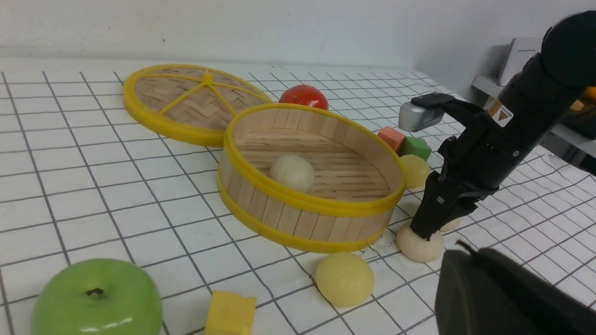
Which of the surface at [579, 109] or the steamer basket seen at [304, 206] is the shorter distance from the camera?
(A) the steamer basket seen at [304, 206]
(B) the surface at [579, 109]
(A) the steamer basket seen at [304, 206]
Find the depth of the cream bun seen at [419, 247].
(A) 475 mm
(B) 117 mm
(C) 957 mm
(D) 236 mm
(A) 475 mm
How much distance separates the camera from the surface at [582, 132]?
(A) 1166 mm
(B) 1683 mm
(A) 1166 mm
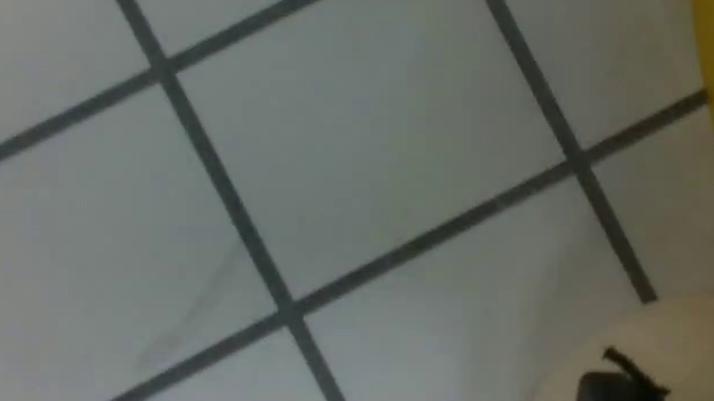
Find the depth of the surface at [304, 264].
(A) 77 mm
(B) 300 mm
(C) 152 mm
(C) 152 mm
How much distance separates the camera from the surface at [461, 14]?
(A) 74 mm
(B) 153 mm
(B) 153 mm
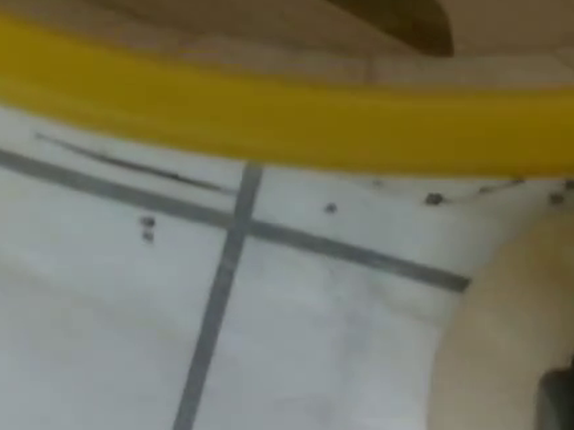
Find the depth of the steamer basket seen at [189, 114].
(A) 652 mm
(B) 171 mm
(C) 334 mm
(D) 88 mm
(D) 88 mm
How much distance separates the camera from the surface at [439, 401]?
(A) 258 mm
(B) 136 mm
(B) 136 mm
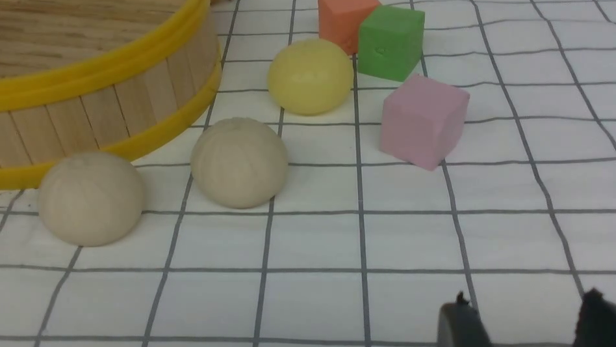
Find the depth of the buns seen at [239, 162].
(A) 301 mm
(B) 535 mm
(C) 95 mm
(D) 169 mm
(A) 301 mm
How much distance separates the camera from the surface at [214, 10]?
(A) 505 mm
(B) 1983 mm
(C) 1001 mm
(A) 505 mm
